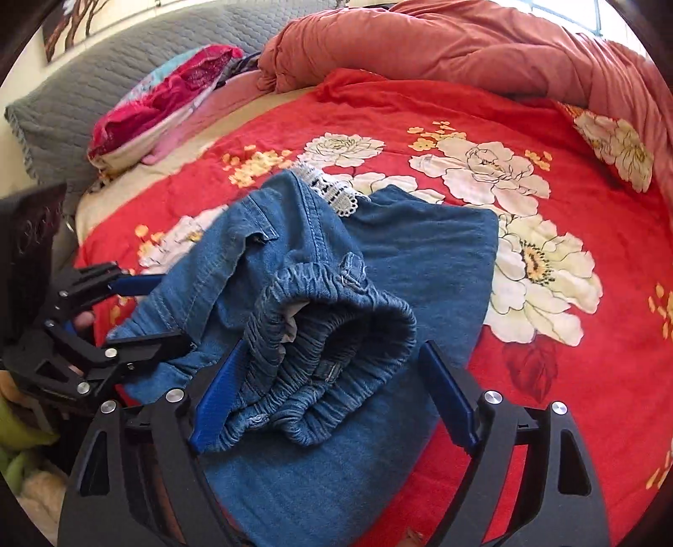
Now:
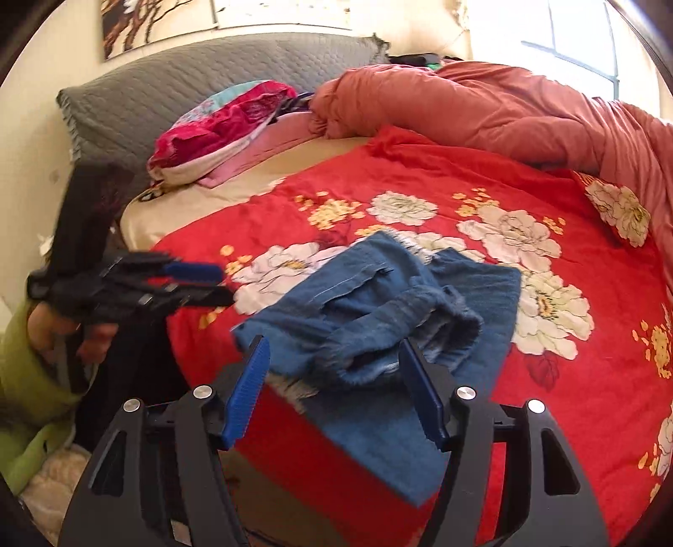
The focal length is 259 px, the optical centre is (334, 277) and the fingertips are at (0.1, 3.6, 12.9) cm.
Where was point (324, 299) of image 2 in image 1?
[188, 288]
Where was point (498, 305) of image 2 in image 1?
[461, 268]
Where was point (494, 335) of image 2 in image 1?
[454, 318]
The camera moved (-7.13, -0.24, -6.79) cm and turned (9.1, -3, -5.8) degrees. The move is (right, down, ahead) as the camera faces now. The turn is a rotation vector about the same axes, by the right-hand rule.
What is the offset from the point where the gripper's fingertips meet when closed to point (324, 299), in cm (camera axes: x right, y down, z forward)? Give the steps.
Same point in image 1: (188, 288)
Lens distortion: too large to triangulate
Estimated depth ≈ 19.2 cm
Right of the camera = (x - centre x) · depth / focal length = (324 - 334) · 19.2 / 259 = -0.7 cm
Down from the camera = (y - centre y) · depth / focal length = (299 - 277) · 19.2 / 259 = 1.6 cm
Offset = (right, down, depth) - fingertips = (-0.7, 1.6, 19.2) - (0.1, 3.6, 12.9) = (-0.8, -2.0, 6.3) cm
Would the fingertips close on that exact spot? no
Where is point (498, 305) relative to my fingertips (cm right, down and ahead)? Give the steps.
Same point in image 1: (461, 268)
Lens distortion: too large to triangulate
Estimated depth ≈ 20.2 cm
Right of the camera ≈ 15.1 cm
Down from the camera ≈ 2.6 cm
Offset = (right, down, depth) - fingertips = (15.1, 2.6, 20.2) - (0.1, 3.6, 12.9) = (15.0, -1.0, 7.3) cm
Would the fingertips close on that exact spot? no
